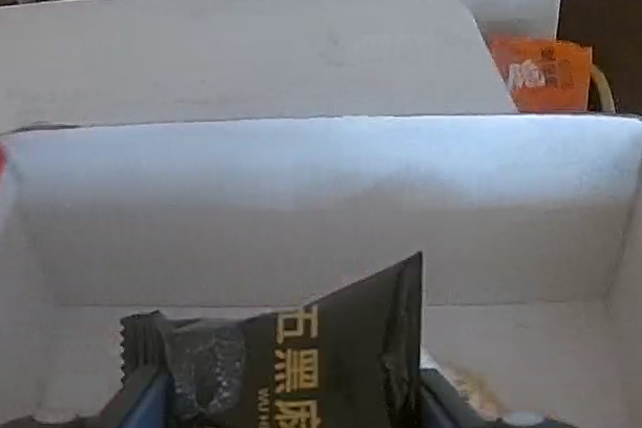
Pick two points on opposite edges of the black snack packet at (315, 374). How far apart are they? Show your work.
True size ≈ 4.2 cm
Edge pixels: (172, 379), (419, 372)
Apparent size = sqrt((419 - 172)^2 + (379 - 372)^2) = 247 px
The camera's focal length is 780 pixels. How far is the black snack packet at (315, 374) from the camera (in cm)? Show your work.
Distance = focal length * true size / apparent size = 780 * 4.2 / 247 = 13.3 cm
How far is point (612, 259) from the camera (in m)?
0.33
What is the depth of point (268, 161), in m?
0.31
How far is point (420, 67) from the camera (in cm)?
51.3
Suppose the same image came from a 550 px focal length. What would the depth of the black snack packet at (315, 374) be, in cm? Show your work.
Distance = focal length * true size / apparent size = 550 * 4.2 / 247 = 9.4 cm
